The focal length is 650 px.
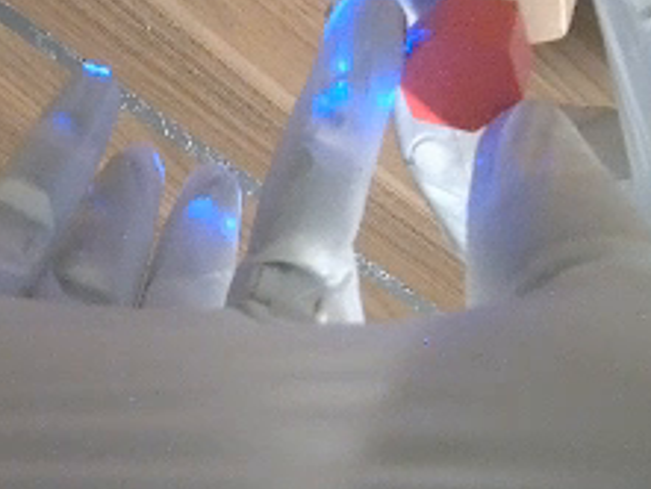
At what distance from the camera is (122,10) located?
35.4cm

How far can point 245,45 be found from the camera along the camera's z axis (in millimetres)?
359

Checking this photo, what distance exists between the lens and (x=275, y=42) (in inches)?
13.91

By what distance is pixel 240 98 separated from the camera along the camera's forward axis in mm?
390

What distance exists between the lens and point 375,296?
0.516m

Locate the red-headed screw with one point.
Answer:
[463, 57]
